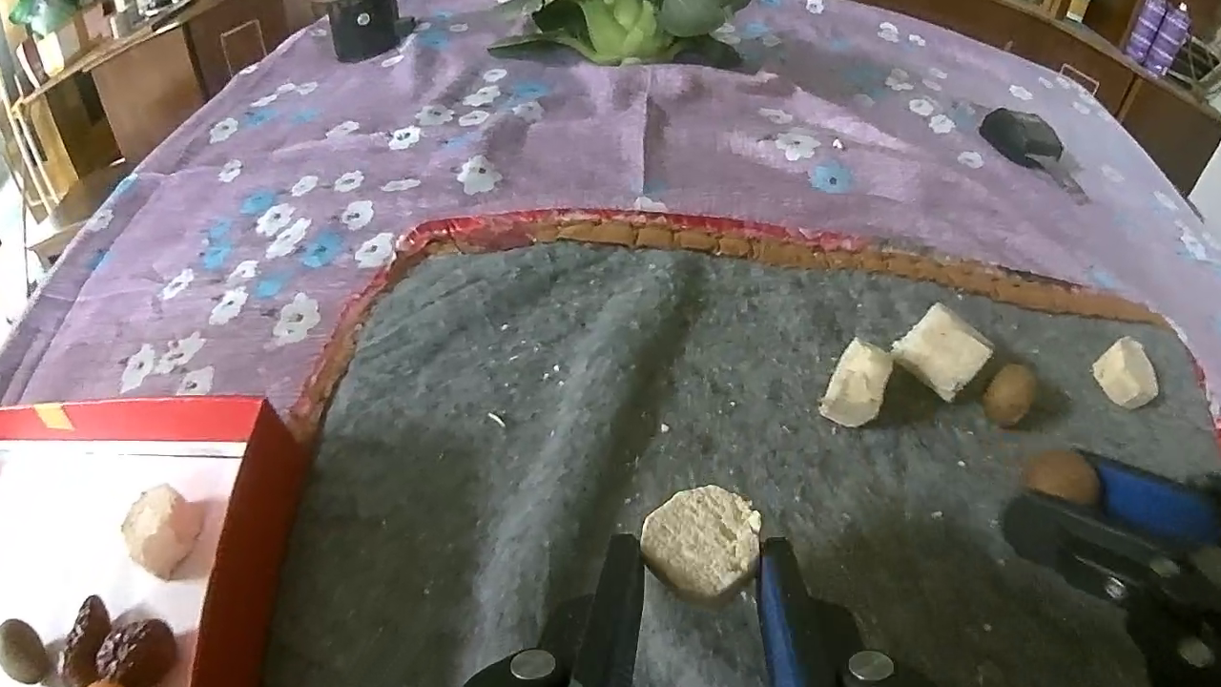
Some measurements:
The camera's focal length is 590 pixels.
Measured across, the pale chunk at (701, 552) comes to 2.3 cm.
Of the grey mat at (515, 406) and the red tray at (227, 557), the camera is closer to the red tray.
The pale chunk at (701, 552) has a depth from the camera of 11.2 cm.
